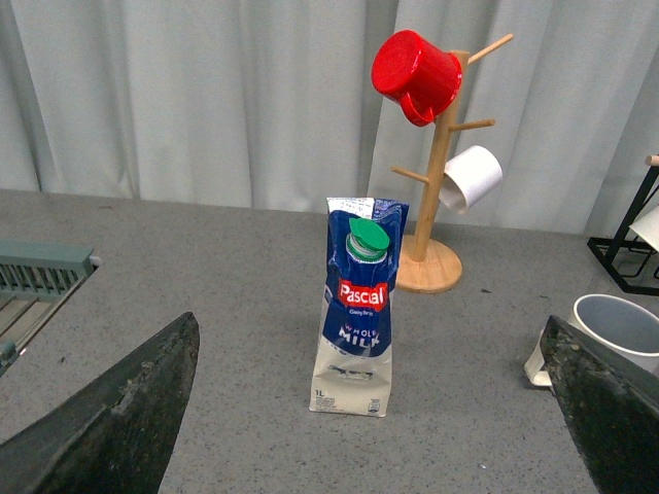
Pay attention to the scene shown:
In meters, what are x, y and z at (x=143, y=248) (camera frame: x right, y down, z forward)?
(-0.277, -0.008, 0.611)

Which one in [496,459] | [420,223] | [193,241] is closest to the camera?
[496,459]

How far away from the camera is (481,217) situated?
71.8cm

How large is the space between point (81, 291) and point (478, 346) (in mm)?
497

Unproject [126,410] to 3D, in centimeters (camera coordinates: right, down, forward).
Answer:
(-3.5, 2.7, 6.9)

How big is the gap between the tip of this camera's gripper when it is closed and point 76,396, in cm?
6.1

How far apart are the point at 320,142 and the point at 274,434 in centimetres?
44.3

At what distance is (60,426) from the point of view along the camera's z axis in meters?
0.063

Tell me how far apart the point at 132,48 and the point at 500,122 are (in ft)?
1.826

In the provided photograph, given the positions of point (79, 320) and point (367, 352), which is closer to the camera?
point (367, 352)

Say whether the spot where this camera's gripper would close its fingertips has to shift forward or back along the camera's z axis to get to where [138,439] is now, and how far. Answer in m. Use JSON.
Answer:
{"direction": "back", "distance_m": 0.028}

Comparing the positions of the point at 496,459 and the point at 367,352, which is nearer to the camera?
the point at 367,352

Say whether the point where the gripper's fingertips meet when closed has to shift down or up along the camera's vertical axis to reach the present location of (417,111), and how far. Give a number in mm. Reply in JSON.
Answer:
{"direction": "up", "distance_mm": 168}

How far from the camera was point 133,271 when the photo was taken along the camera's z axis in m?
0.565

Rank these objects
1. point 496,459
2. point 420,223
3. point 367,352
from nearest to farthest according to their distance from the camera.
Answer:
point 367,352 < point 496,459 < point 420,223

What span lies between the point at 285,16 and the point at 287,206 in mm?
294

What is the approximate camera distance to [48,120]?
660 mm

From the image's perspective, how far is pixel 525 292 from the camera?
22.46 inches

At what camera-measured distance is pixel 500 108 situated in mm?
600

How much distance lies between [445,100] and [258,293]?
321mm

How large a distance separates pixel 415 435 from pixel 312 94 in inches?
18.94

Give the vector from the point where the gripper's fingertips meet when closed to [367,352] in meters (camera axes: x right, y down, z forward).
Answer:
(0.020, 0.054, 0.214)

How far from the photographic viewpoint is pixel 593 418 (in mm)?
82

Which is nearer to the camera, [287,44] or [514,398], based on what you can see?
[514,398]

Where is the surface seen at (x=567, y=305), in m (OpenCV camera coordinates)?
(0.324, 0.070, 0.555)

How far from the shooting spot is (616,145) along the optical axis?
0.634 m

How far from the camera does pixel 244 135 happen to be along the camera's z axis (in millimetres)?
665
